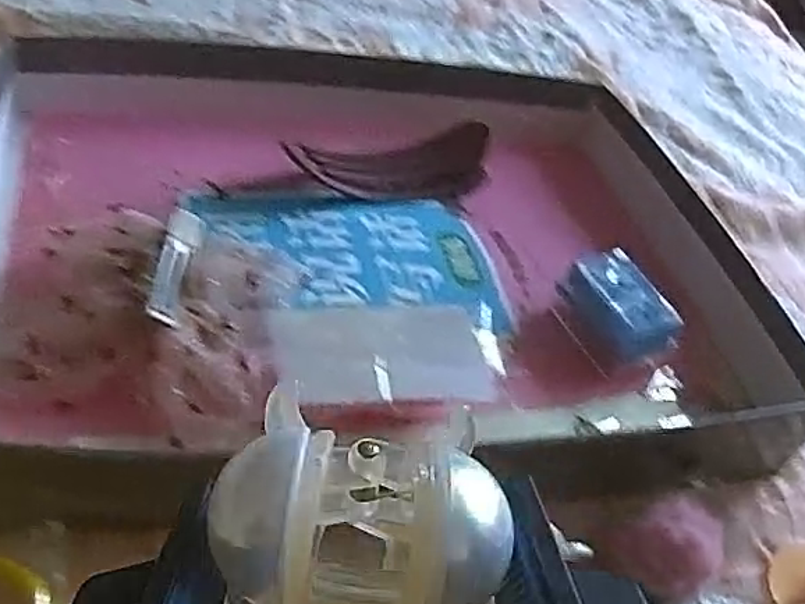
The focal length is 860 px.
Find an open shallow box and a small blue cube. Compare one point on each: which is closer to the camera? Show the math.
Open shallow box: pixel (717, 274), depth: about 35.0 cm
Small blue cube: pixel (619, 301), depth: about 31.4 cm
Comparison: 31.4 < 35.0
Answer: small blue cube
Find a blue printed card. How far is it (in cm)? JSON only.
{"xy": [355, 260], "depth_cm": 33.2}
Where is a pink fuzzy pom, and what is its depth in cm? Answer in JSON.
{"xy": [667, 532], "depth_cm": 24.1}
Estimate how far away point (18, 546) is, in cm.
21.7
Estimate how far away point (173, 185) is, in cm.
35.0
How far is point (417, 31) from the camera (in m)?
0.520
